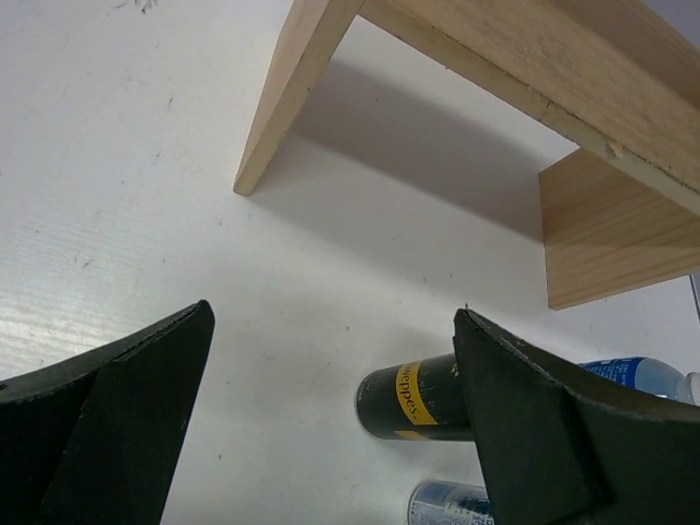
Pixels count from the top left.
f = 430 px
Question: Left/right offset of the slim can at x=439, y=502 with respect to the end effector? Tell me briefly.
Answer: Close to 0.075 m to the right.

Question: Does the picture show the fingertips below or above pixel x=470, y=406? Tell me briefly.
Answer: The fingertips appear above pixel x=470, y=406 in the picture.

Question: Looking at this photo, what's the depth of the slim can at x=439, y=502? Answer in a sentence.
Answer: The camera is 0.325 m from the slim can at x=439, y=502.

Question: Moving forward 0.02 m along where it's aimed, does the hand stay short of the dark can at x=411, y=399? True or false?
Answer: True

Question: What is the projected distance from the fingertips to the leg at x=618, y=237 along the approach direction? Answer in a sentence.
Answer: It's 0.234 m.

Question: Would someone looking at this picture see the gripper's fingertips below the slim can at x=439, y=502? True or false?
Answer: False.

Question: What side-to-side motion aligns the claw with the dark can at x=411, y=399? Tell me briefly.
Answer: 0.048 m to the right, roughly.

